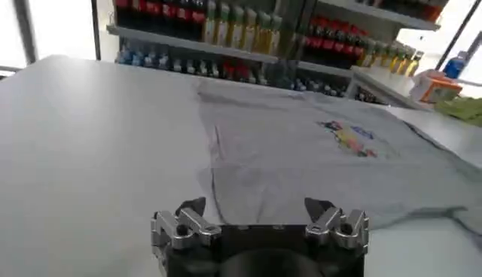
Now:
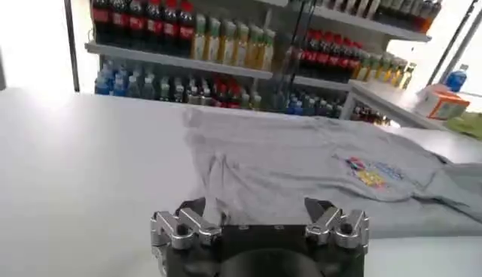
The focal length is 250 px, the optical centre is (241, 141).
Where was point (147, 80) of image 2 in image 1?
[161, 61]
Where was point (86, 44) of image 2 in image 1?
[107, 26]
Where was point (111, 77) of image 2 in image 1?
[129, 57]
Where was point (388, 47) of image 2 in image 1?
[398, 36]
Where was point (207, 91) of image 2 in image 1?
[216, 73]
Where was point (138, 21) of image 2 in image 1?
[154, 5]
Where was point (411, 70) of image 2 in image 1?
[418, 59]
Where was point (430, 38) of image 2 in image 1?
[439, 27]
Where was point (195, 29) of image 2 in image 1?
[206, 14]
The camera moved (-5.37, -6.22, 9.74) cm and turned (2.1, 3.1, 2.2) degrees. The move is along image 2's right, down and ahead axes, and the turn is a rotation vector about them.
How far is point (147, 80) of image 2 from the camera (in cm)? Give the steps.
In image 1: (161, 61)
Lens distortion: small
With the camera's turn undone = (161, 61) rotated by (-2.1, -3.1, -2.2) degrees = (144, 73)
Shift in y = 73 - 80 = -7 px, too small to triangulate
Depth ≈ 121.0 cm
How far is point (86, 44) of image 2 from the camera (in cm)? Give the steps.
In image 1: (107, 26)
Lens distortion: small
With the camera's turn undone = (107, 26) rotated by (-2.1, -3.1, -2.2) degrees = (87, 39)
Shift in y = 39 - 44 = -5 px, too small to triangulate
Depth ≈ 106.8 cm
